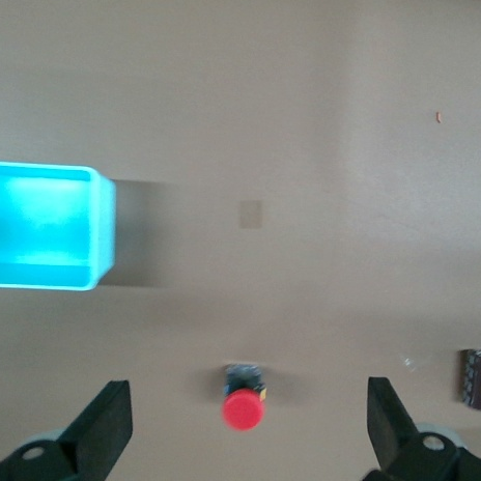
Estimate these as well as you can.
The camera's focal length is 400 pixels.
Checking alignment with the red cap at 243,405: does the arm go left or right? Left
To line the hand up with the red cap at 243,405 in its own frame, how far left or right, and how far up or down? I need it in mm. Left: 21 mm, then down: 112 mm
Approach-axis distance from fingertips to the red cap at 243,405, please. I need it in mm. Approximately 196 mm
